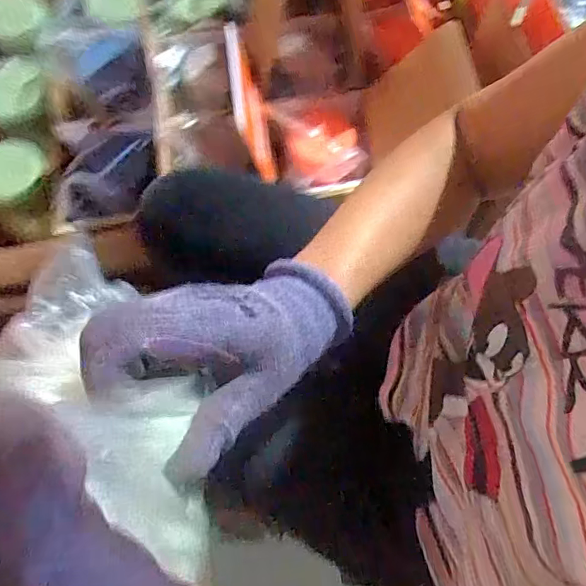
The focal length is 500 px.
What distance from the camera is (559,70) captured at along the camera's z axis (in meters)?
0.298

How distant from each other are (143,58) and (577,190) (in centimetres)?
67.9

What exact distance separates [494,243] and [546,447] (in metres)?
0.129

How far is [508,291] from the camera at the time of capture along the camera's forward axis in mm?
270

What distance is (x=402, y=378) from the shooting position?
1.437 feet

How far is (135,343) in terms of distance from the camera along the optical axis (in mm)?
220

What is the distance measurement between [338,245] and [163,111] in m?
0.500

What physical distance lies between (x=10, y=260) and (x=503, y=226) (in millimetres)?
633

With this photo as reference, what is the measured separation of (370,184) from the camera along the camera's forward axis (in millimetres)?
376

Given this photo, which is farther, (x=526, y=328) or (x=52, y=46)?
(x=52, y=46)

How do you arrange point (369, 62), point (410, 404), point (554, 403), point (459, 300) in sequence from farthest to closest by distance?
1. point (369, 62)
2. point (410, 404)
3. point (459, 300)
4. point (554, 403)

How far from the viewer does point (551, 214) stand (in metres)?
0.257

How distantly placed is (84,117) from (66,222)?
145 millimetres

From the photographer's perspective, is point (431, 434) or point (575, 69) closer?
point (575, 69)

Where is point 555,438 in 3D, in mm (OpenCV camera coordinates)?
(128, 71, 234)

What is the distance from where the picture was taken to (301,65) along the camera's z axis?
775 mm

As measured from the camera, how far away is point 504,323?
10.76 inches

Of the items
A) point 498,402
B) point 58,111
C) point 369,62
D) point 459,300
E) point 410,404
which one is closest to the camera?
point 498,402

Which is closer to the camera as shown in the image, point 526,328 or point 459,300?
point 526,328

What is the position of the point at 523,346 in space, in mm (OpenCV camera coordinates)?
(127, 30, 265)

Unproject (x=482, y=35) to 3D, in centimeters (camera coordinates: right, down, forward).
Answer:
(30.3, -41.3, 75.2)

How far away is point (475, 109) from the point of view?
1.096ft

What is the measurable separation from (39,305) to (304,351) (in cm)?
20.0
